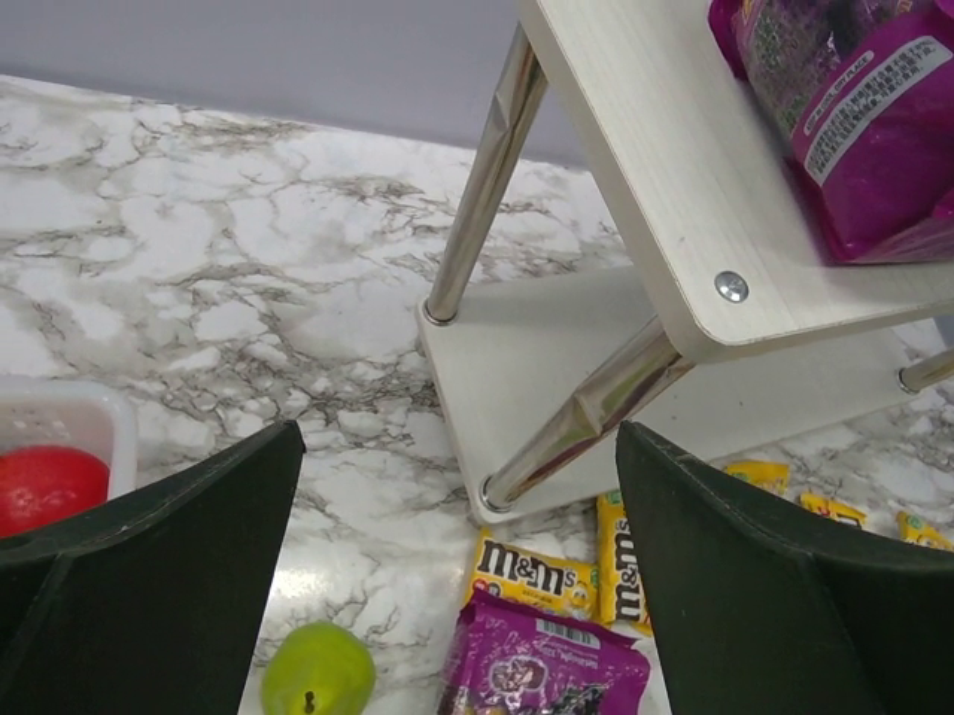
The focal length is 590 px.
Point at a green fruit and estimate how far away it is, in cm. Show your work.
Location: (319, 674)
Edge pixels: (267, 668), (373, 668)
Apparent span = 373 - 267 = 106 px
Real span ≈ 6.7 cm
Distance = focal length · real span / apparent span = 590 · 6.7 / 106 = 37.3 cm
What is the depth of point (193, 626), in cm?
9.6
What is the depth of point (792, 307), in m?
0.192
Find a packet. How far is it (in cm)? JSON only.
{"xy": [552, 584], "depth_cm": 46.1}
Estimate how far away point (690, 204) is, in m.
0.202
